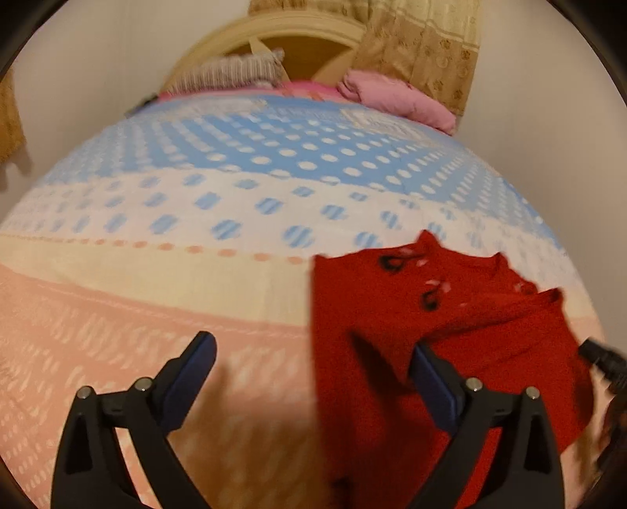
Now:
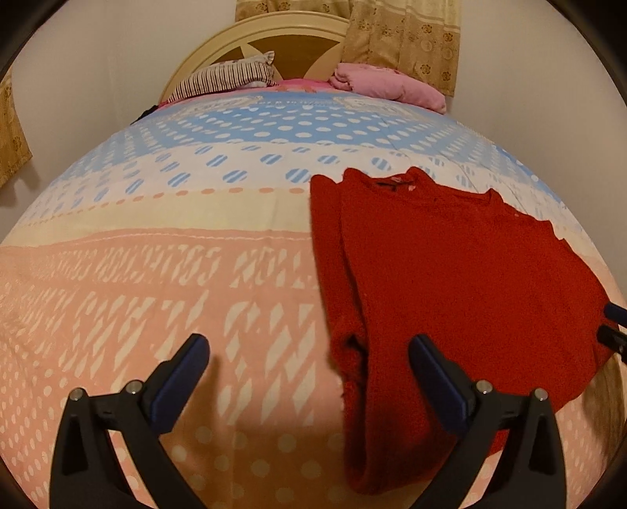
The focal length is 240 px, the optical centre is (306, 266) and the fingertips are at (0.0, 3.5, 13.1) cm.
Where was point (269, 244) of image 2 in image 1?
[263, 341]
